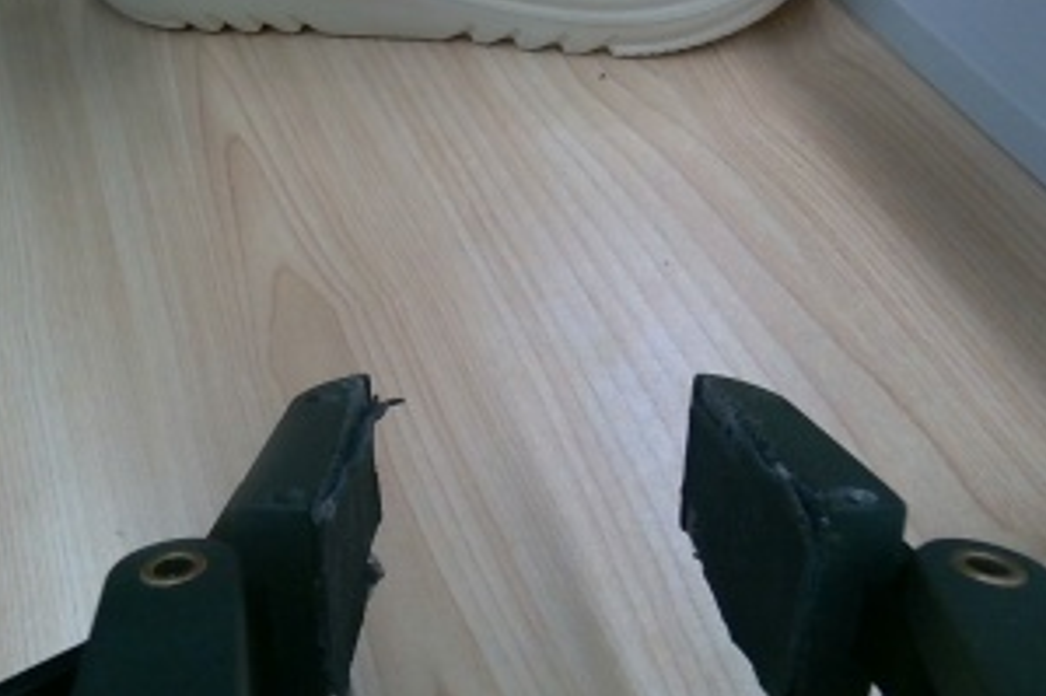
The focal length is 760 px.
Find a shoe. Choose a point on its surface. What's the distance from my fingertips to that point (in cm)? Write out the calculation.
Where the fingertips would meet: pixel (531, 439), depth ≈ 11.2 cm
Shoe: pixel (627, 15), depth ≈ 23.7 cm
Ahead = object depth - fingertip depth = 23.7 - 11.2 = 12.5 cm
Right of the fingertips ≈ 4.0 cm
Down from the fingertips ≈ -12.5 cm
Total distance = sqrt(ahead^2 + right^2 + down^2) = sqrt(12.5^2 + 4.0^2 + (-12.5)^2) = 18.1 cm
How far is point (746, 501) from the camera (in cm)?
8.5
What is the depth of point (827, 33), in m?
0.230
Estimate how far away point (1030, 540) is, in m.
0.164
